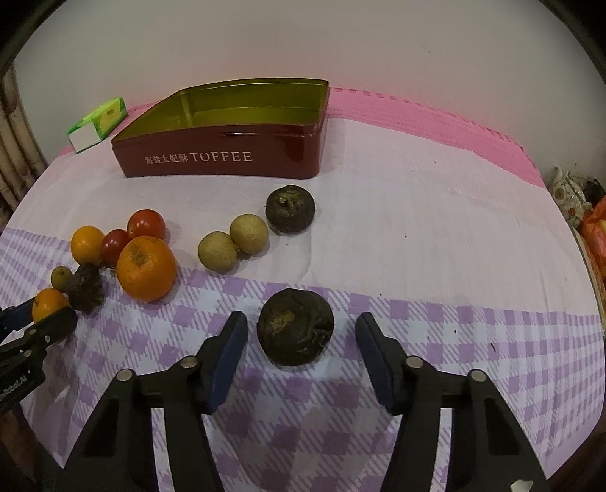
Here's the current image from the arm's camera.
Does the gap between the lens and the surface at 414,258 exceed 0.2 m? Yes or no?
no
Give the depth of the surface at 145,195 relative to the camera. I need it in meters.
~0.185 m
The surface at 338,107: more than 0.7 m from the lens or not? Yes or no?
no
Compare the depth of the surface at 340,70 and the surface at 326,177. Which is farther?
the surface at 340,70
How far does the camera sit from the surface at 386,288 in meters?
~0.134 m
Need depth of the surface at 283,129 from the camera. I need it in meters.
~0.154 m
